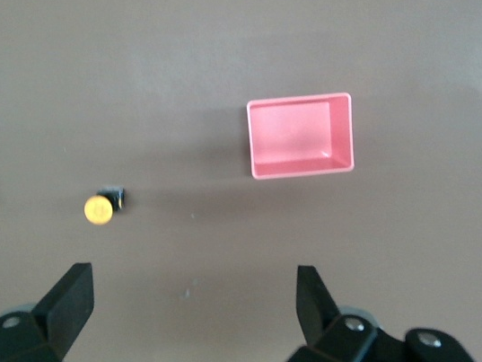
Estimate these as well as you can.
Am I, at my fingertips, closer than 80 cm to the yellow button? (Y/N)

Y

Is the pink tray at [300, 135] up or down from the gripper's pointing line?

up

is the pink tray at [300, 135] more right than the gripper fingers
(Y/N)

Y

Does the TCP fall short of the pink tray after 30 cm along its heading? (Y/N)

Y

